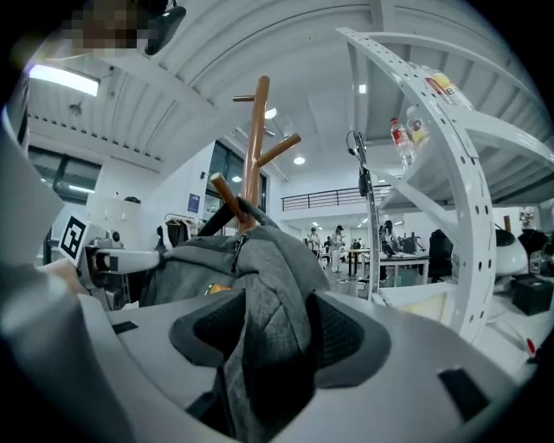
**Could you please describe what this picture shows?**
A wide-angle view from a gripper shows a bag hanging on a wooden stand beside a metal shelving unit, in a large indoor workspace with a high ceiling and people or figures in the background.

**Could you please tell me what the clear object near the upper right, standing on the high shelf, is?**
It is a clear plastic bottle.

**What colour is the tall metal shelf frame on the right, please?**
The shelf frame is white.

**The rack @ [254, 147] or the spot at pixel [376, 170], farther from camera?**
The spot at pixel [376, 170].

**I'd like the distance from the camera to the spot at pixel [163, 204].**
About 2129 mm.

